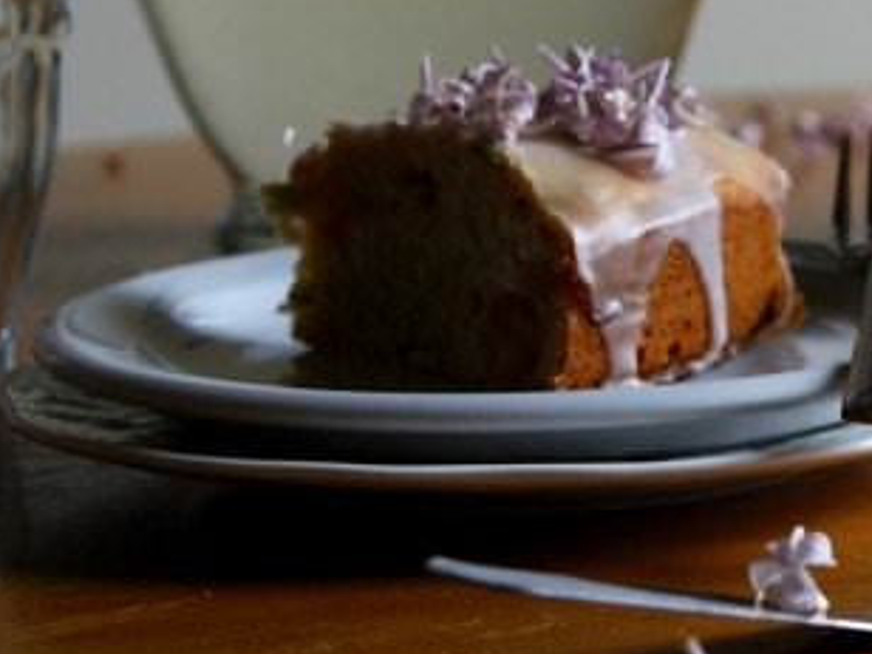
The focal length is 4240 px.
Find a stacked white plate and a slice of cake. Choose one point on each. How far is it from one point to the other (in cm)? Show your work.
Stacked white plate: at (536, 445), depth ~ 78.4 cm
Slice of cake: at (533, 230), depth ~ 85.7 cm
Difference in the image plane ~ 3.4 cm
Depth difference = 85.7 - 78.4 = 7.3 cm
Distance = sqrt(difference in the image plane**2 + depth difference**2) = sqrt(3.4**2 + 7.3**2) = 8.1 cm
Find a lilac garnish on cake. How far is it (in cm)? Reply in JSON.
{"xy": [567, 106], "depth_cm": 88.0}
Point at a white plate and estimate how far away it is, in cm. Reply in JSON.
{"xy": [516, 479], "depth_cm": 76.5}
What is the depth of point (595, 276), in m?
0.851
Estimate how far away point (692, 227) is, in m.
0.879
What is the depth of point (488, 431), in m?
0.778
